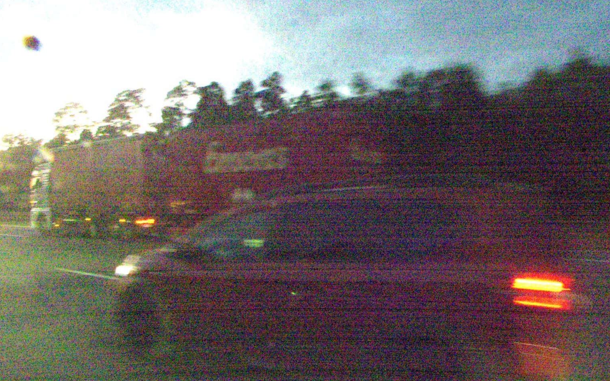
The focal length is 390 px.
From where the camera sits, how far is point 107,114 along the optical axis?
7520 cm

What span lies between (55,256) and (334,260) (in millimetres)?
11196

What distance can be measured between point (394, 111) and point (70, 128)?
3020 inches

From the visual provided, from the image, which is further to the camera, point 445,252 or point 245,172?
point 245,172

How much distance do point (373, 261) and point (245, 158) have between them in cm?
1018

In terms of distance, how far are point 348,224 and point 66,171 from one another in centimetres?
1962

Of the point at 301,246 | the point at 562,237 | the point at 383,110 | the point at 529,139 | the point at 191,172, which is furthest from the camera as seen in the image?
the point at 529,139

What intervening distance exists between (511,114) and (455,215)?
34.4 metres

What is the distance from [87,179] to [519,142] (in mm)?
30707

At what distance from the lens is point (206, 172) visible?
13.4 meters

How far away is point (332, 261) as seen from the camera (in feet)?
9.27

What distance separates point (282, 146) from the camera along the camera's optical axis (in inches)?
453

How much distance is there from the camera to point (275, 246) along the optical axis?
3.14 metres

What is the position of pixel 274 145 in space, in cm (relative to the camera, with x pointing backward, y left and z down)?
(-1164, 86, -127)

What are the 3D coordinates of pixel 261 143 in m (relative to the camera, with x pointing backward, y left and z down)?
(-11.96, 1.29, -1.34)

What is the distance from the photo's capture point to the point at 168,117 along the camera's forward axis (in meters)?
76.3

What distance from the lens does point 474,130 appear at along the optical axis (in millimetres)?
33269

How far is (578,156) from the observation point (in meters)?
30.9

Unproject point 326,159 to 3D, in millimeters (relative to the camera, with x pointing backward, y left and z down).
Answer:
(-10608, -599, -794)

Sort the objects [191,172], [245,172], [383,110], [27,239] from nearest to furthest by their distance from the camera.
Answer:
[383,110]
[245,172]
[191,172]
[27,239]

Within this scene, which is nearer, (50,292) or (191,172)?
(50,292)

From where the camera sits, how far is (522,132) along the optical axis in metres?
31.6

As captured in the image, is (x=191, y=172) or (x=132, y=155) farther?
(x=132, y=155)
